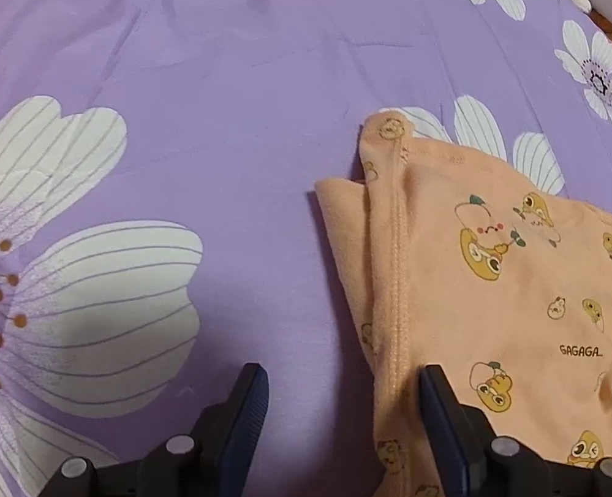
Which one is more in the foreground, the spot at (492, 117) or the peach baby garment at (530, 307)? The peach baby garment at (530, 307).
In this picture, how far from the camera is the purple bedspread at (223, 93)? 0.190 m.
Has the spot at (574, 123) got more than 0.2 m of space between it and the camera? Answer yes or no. Yes.
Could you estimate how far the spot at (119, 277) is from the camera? 0.136 m.
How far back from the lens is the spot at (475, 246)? 0.158 m.
